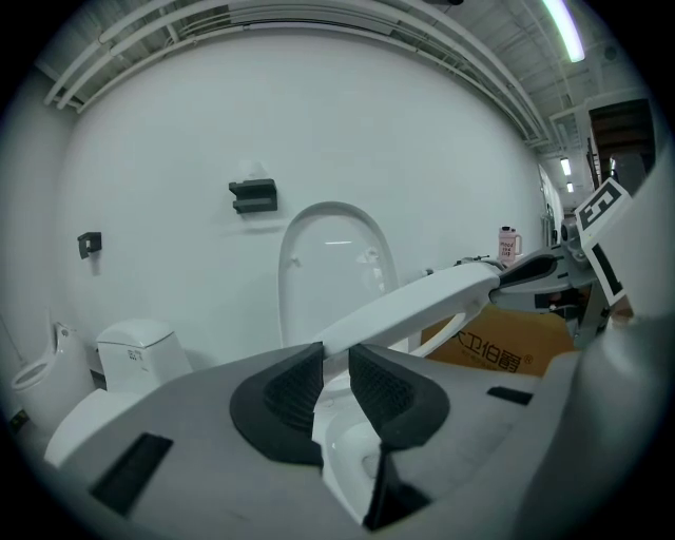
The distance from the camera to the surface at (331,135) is 0.61 m.
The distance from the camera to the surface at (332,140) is 0.62 m.
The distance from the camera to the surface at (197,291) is 0.56 m.
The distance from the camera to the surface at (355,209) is 0.48 m.
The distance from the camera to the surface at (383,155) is 0.68 m.
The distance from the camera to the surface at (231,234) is 0.58 m.
